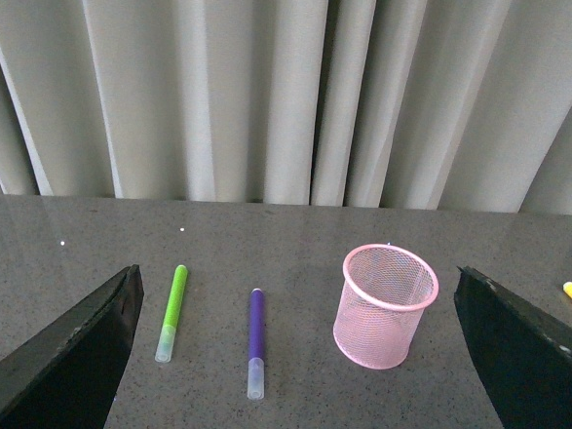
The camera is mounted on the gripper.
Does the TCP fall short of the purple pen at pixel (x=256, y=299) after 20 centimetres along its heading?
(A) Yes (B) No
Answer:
(A) Yes
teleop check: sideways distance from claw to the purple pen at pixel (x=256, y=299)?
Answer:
left 0.012 metres
